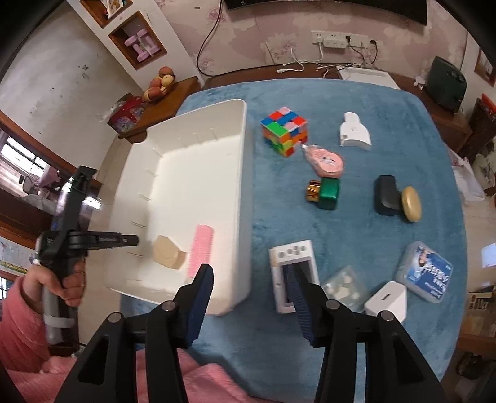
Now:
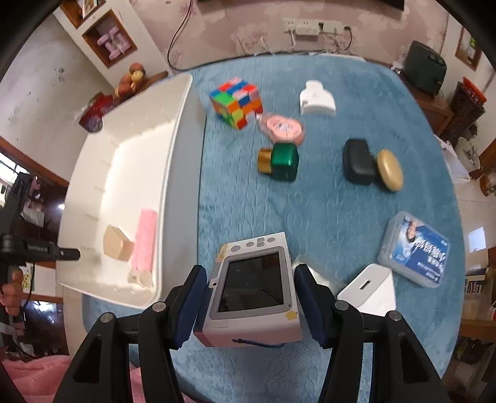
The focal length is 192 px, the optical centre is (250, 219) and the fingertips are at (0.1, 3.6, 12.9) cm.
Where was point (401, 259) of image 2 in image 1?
[413, 279]
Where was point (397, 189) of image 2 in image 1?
[415, 220]
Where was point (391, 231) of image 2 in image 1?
[407, 255]
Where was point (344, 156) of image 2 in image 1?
[375, 190]
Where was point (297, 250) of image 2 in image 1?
[334, 267]
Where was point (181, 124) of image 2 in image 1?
[243, 152]
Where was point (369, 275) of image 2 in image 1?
[389, 289]
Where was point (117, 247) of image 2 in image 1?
[171, 257]
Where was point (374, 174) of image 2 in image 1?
[398, 208]
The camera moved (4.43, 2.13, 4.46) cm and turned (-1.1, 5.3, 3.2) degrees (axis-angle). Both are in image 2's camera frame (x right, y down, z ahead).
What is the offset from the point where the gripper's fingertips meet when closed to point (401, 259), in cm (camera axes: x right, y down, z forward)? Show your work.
In image 1: (413, 279)
Lens distortion: too large to triangulate
Depth by eye ≈ 14.4 cm
Right of the camera ≈ 15.0 cm
Down from the camera ≈ 4.0 cm
Offset = (right, down, depth) - fingertips = (15.0, 4.0, 14.4) - (0.1, 3.6, 12.9) = (14.9, 0.4, 1.5) cm
Between the fingers? no
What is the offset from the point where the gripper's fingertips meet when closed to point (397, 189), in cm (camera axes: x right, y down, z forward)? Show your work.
In image 1: (415, 220)
Lens distortion: too large to triangulate
Depth by eye ≈ 18.1 cm
Right of the camera ≈ 17.9 cm
Down from the camera ≈ -3.7 cm
Offset = (right, down, depth) - fingertips = (17.9, -3.7, 18.1) - (0.1, 3.6, 12.9) = (17.8, -7.3, 5.2) cm
Between the fingers? no
